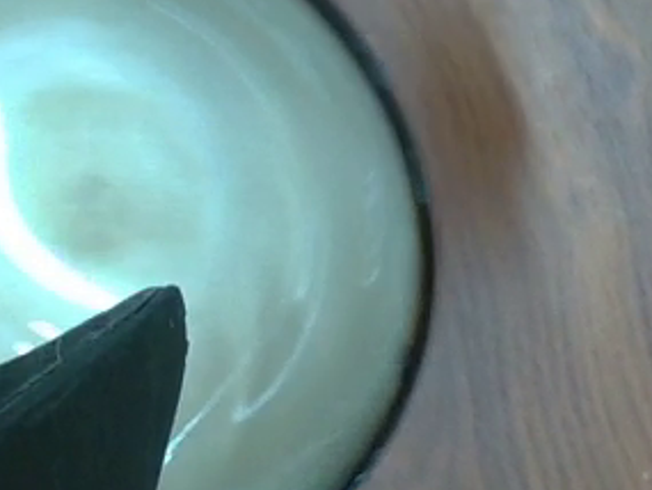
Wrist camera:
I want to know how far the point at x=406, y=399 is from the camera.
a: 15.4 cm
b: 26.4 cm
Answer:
a
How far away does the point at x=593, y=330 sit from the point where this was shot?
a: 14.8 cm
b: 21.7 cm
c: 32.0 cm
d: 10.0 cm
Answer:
b
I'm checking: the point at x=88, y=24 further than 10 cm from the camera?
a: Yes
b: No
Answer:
a
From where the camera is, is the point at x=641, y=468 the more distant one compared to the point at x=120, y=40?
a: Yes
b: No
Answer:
a
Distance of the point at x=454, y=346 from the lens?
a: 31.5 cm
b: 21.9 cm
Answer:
b
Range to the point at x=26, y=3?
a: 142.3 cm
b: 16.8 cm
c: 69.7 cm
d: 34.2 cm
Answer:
b
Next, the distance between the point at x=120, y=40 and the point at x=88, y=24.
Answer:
0.7 cm
